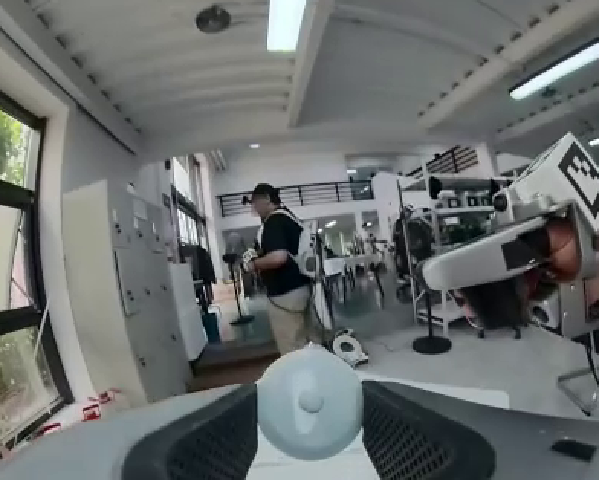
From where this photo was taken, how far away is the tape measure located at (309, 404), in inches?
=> 3.2 in
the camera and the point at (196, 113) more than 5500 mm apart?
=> No
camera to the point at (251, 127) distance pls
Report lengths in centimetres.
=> 269.2 cm
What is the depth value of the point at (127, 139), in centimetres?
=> 221.4 cm
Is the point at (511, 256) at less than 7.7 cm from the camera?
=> No
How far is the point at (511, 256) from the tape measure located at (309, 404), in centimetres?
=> 16.9 cm
